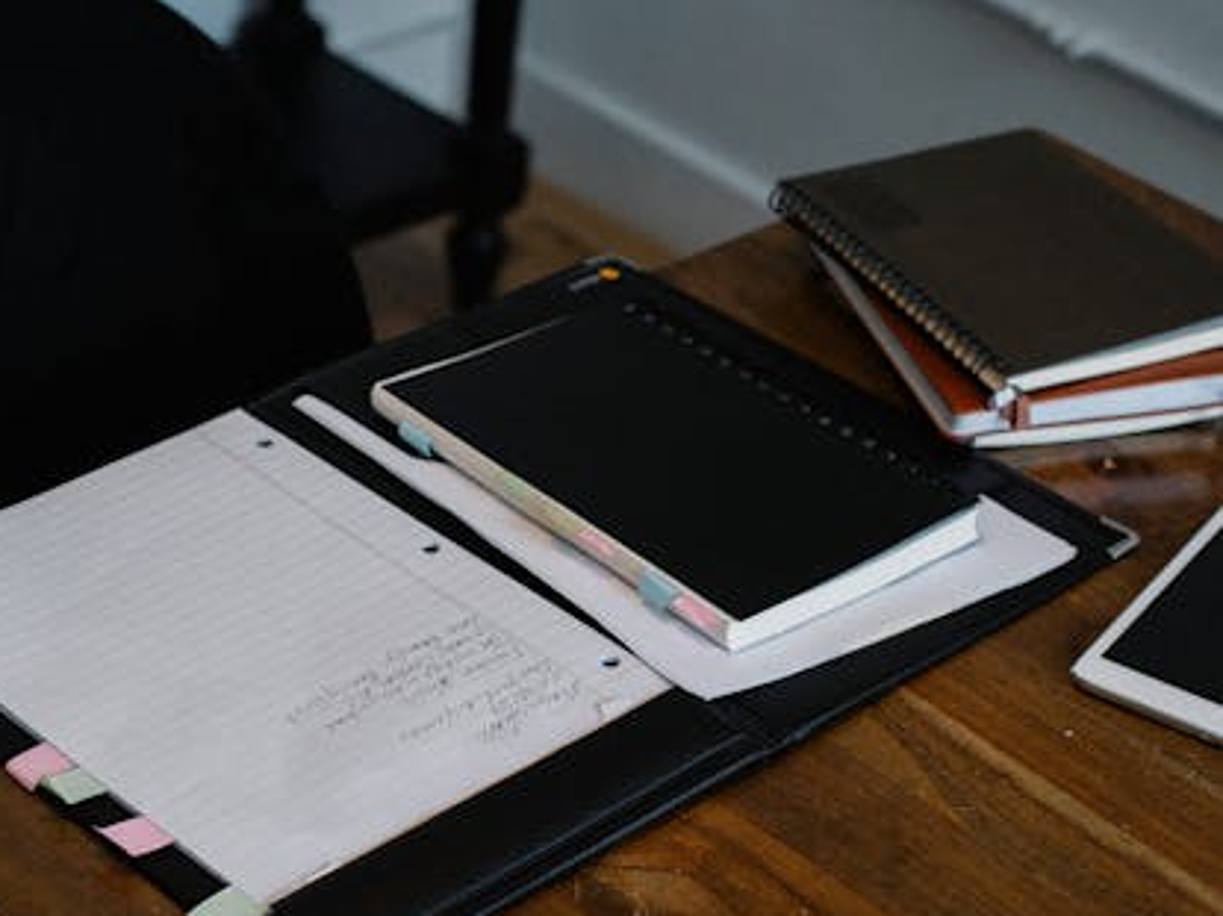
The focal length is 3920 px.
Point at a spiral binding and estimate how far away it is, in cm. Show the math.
Pixel: (779, 390)
Edges: (626, 301), (950, 487)
Size in pixels = sqrt((950 - 626)**2 + (487 - 301)**2) = 374 px
Actual size ~ 17.4 cm
Distance = focal length * actual size / size in pixels = 3920 * 17.4 / 374 = 182.4 cm
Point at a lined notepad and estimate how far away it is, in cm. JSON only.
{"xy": [254, 649], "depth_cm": 160.9}
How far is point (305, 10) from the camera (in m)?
3.085
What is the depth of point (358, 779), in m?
1.549
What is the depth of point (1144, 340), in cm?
179.2
